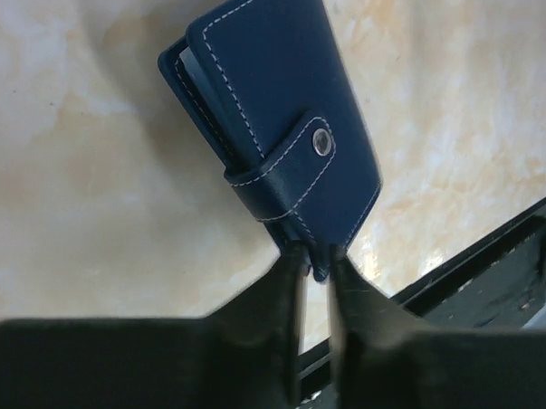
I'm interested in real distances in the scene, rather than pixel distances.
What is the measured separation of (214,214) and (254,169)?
0.178 ft

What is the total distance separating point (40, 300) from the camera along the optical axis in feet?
0.475

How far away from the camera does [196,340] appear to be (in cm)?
3.4

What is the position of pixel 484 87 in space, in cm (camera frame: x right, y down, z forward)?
(13.8, -7.7, 24.1)

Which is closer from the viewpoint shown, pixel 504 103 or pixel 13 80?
pixel 13 80

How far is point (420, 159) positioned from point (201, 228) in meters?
0.139

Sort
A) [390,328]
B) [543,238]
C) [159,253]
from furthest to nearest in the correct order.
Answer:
[543,238] → [159,253] → [390,328]

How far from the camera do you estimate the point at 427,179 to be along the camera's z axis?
23.9 cm

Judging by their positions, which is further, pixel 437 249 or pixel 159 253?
pixel 437 249

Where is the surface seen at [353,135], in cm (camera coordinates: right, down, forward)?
(3.2, -2.8, 15.3)

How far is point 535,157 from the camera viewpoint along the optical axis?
1.005ft

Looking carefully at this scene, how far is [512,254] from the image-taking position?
0.333 metres

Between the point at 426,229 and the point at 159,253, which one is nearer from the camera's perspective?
the point at 159,253

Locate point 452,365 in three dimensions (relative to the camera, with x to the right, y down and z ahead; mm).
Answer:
(14, 13, 30)

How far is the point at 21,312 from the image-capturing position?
143 mm

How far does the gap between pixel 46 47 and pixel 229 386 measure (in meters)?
0.120

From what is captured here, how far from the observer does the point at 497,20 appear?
0.744 ft

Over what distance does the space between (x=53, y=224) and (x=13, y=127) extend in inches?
1.32

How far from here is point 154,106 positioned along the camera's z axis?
0.471 feet

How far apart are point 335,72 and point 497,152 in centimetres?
19.4

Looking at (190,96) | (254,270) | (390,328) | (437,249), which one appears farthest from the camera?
(437,249)

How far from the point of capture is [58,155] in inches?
5.26

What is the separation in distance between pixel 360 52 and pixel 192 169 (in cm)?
9.7
